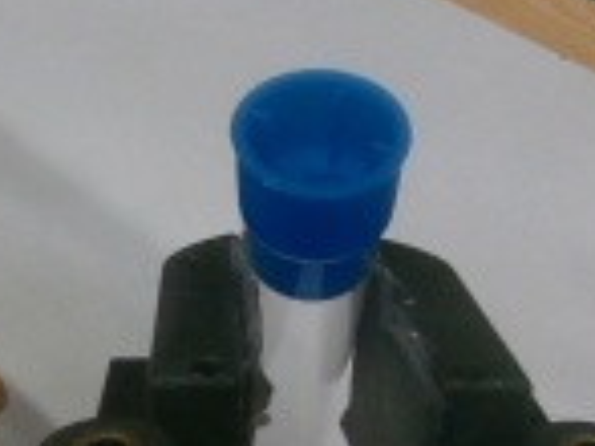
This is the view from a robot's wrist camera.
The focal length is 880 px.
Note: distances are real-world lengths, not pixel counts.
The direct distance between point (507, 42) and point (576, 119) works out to 5.8 cm.
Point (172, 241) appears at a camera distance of 31.0 cm.
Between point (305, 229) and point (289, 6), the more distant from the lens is point (289, 6).
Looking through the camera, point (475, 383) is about 7.5 cm away.
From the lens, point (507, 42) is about 42.8 cm away.
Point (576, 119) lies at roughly 39.1 cm from the camera.
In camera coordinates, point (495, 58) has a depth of 41.7 cm.
